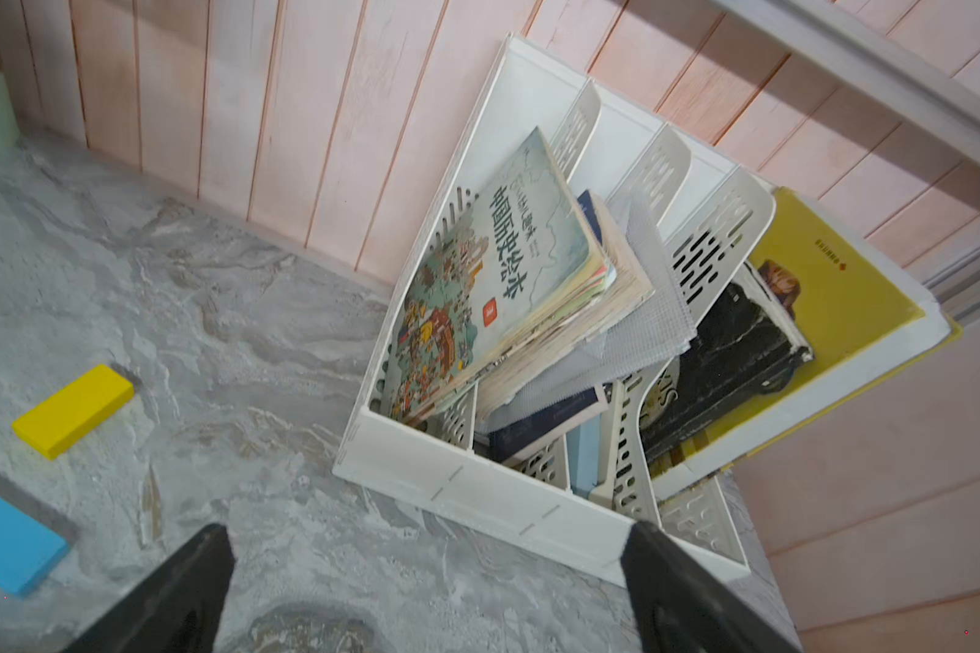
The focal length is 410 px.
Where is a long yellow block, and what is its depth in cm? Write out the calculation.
Location: (85, 403)
Endpoints: (60, 390), (90, 430)
Size in pixels = √((90 − 60)² + (430 − 390)²) = 50 px
True size ≈ 3.6 cm
Distance from the camera = focal length × true size ÷ size in pixels = 410 × 3.6 ÷ 50 = 29.5 cm
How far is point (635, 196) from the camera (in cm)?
37.6
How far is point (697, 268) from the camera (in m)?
0.354
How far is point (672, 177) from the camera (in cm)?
34.4
